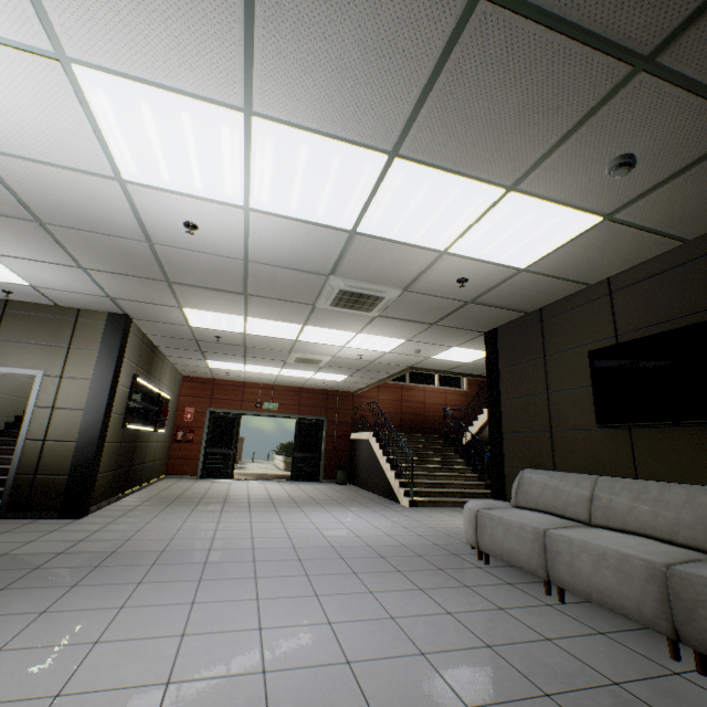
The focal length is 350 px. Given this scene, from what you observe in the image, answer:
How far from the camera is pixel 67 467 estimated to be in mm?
5453

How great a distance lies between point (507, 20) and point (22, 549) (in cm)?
611

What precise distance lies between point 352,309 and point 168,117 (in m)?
3.30

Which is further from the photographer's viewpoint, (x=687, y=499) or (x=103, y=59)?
(x=687, y=499)

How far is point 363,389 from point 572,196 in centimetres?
988

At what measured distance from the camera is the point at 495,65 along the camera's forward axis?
1904 millimetres

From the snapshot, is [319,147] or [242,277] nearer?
[319,147]

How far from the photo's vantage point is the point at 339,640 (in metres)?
2.39

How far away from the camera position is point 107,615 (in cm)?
254

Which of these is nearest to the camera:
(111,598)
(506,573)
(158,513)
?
(111,598)

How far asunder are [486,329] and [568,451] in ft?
7.66

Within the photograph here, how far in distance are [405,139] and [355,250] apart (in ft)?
4.78

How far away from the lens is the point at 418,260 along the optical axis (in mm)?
3896

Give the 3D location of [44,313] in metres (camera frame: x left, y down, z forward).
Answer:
(5.10, -0.67, 5.84)

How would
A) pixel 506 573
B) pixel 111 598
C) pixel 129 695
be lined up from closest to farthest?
pixel 129 695 < pixel 111 598 < pixel 506 573

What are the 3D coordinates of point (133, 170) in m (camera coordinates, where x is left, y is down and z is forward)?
(1.75, -1.45, 2.80)

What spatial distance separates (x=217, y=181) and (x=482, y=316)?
406cm

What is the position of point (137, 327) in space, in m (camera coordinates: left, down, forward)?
(4.18, -0.50, 6.84)

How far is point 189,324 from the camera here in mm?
6562

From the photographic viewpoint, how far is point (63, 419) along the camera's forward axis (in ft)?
18.3

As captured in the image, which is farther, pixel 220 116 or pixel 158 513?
pixel 158 513

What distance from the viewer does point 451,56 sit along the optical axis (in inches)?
73.8

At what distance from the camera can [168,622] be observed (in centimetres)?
250
